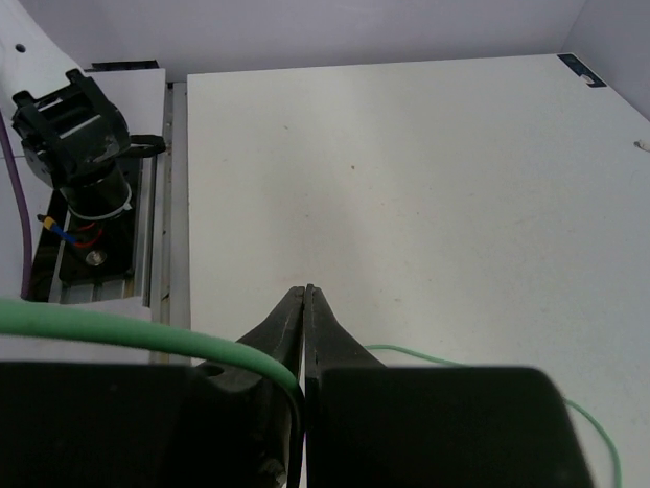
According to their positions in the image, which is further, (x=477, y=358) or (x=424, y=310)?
(x=424, y=310)

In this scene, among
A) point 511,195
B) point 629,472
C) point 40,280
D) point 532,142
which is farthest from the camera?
point 532,142

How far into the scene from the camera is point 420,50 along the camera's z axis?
73.0 centimetres

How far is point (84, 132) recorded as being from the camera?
13.69 inches

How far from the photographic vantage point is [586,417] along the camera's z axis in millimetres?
350

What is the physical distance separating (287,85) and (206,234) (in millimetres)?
316

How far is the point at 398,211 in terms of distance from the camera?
490 millimetres

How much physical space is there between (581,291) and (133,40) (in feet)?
2.286

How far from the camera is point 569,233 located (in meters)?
0.484

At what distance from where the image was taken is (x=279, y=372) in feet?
0.251

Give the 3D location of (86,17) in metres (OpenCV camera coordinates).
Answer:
(-0.343, -0.325, 0.584)

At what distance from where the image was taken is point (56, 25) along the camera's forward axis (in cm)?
58.5

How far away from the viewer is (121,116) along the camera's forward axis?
37.7cm

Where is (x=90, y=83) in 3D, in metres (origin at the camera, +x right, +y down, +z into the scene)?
(-0.206, -0.141, 0.356)

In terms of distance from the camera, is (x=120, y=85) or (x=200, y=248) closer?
(x=200, y=248)

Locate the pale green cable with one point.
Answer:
(102, 326)

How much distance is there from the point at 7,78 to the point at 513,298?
0.496 m

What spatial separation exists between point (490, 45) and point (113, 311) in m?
0.755
